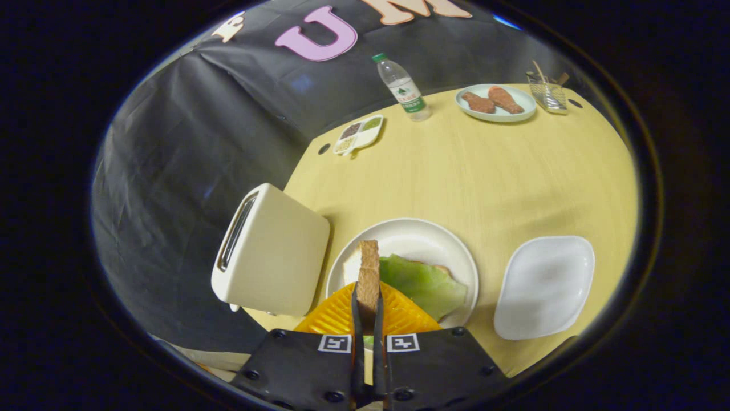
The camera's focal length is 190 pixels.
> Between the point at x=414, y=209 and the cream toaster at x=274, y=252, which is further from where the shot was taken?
point at x=414, y=209
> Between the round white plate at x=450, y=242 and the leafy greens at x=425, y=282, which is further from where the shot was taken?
round white plate
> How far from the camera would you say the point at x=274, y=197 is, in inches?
9.7
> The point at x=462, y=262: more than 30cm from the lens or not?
no
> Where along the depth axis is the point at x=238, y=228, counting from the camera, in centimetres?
25.7
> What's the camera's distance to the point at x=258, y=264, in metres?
0.210
